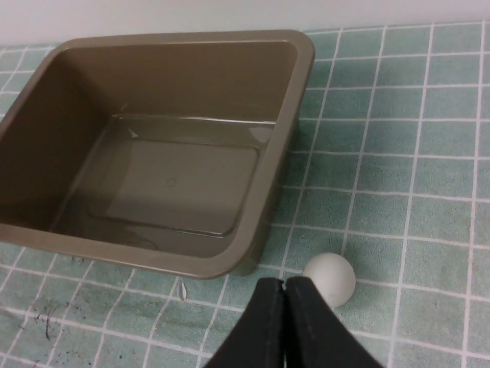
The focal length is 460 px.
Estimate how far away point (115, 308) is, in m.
0.429
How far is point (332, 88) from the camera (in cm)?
48.1
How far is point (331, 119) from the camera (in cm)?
46.0
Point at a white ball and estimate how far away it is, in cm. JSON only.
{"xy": [329, 270], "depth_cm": 34.2}
